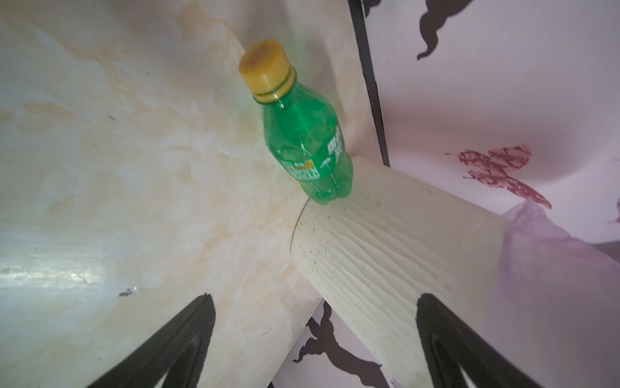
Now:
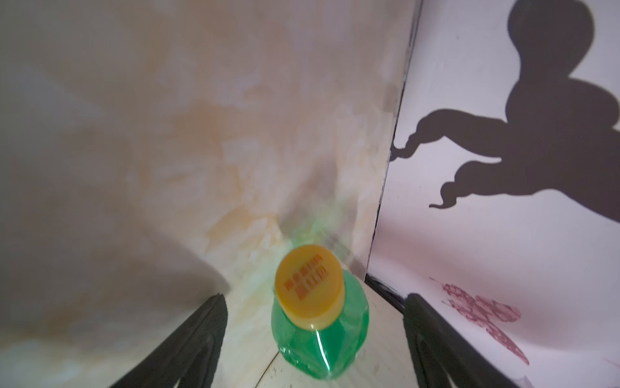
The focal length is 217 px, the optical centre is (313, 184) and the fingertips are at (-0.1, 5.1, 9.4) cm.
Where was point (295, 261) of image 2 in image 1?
[249, 50]
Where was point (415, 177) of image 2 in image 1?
[394, 28]
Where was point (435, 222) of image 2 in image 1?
[428, 77]
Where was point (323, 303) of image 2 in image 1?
[267, 62]
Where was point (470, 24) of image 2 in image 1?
out of view
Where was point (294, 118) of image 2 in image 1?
out of view
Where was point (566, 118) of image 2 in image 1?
out of view
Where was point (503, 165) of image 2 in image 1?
out of view
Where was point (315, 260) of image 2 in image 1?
[262, 46]
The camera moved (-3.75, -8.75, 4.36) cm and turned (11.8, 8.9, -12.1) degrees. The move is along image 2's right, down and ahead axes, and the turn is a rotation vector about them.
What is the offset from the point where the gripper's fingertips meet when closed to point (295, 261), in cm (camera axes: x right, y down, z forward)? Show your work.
Match in image 1: (249, 50)
Lens distortion: small, but non-square pixels can throw off triangulation
Estimated depth ~ 9.4 cm
Right of the camera ~ -0.8 cm
Down from the camera ~ 3.1 cm
From the fingertips = (right, down, depth) - fingertips = (-0.8, 3.1, 9.4) - (-0.1, 5.1, 9.4) = (-0.7, -2.0, 0.0) cm
If I closed now, would that point be between the fingertips? maybe
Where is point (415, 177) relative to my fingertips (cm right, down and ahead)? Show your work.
Match in image 1: (394, 28)
Lens distortion: small, but non-square pixels can throw off triangulation
Estimated depth ~ 25.0 cm
Right of the camera = (x - centre x) * depth / focal length = (415 - 313) * 25.0 / 217 = 11.8 cm
Down from the camera = (y - centre y) * depth / focal length = (177 - 184) * 25.0 / 217 = -0.8 cm
From the fingertips = (right, down, depth) - fingertips = (11.8, -0.8, 25.0) - (-0.1, 5.1, 9.4) = (11.9, -5.9, 15.6) cm
If I closed now, would that point be between the fingertips? no
